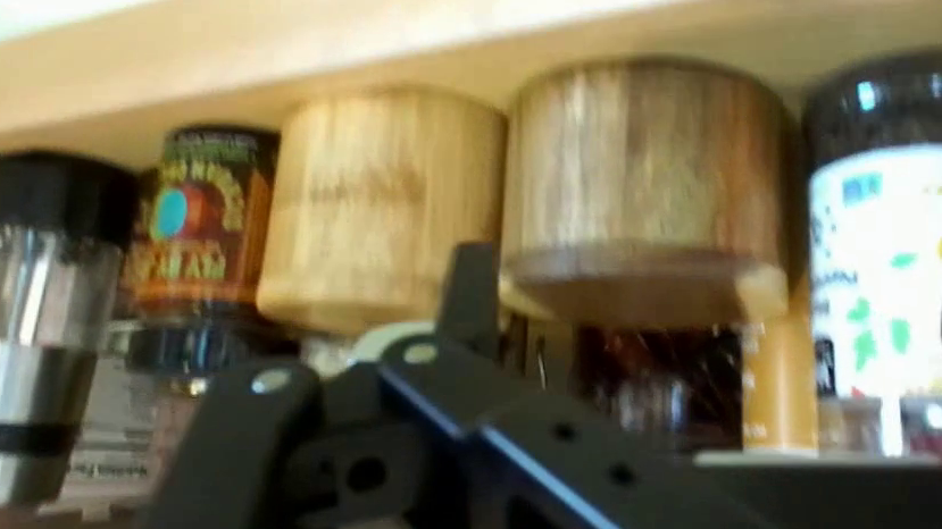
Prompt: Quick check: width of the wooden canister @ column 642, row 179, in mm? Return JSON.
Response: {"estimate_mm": 86}

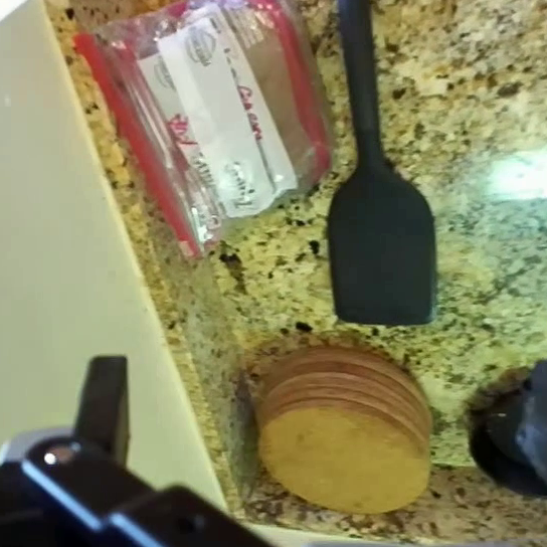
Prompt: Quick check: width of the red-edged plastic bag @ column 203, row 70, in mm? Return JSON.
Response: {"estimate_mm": 155}

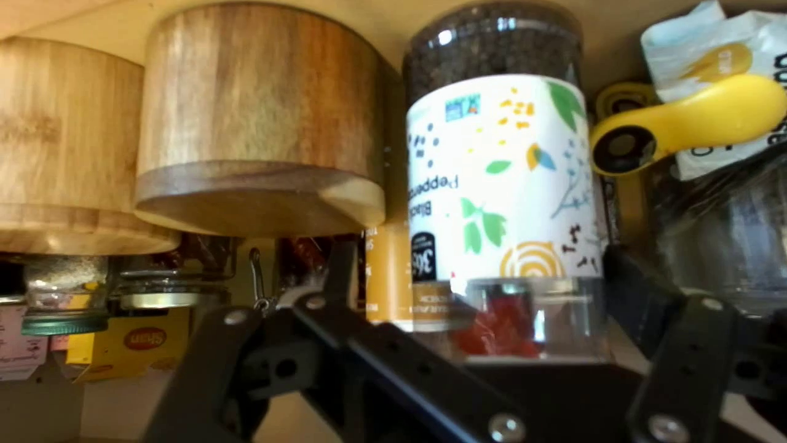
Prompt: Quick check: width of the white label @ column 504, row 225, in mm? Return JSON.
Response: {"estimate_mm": 61}

